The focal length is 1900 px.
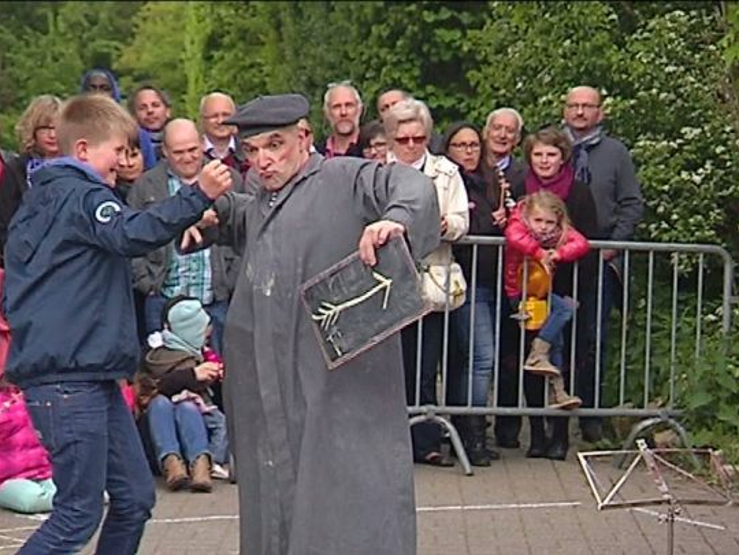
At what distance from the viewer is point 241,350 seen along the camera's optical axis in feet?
22.0

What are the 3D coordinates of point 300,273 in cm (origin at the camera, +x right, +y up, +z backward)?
(-24, 1, -657)

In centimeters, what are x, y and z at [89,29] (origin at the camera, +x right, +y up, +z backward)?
(-687, 608, -4659)

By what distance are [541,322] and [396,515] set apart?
456 centimetres

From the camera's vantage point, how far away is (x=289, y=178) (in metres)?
6.67

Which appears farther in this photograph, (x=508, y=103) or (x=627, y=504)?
(x=508, y=103)

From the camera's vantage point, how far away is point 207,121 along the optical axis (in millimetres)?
11269

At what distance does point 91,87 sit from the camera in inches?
482

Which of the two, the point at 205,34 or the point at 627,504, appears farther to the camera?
the point at 205,34

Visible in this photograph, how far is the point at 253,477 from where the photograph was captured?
21.8 ft

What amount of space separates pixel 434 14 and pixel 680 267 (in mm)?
8188

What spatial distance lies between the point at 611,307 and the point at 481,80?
186 inches

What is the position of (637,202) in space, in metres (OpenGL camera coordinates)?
(1.62, 0.45, -11.48)

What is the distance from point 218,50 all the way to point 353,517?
22388 millimetres

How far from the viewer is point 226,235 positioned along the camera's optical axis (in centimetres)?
703

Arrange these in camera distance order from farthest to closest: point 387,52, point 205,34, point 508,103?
point 205,34 → point 387,52 → point 508,103

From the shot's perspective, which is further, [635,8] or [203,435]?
[635,8]

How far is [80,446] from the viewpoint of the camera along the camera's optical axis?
676 cm

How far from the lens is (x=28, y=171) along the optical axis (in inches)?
413

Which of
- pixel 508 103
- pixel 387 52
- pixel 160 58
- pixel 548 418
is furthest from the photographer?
pixel 160 58

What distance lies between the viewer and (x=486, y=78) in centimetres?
1532

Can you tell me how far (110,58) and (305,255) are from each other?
134 ft

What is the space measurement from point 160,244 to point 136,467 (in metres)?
0.92
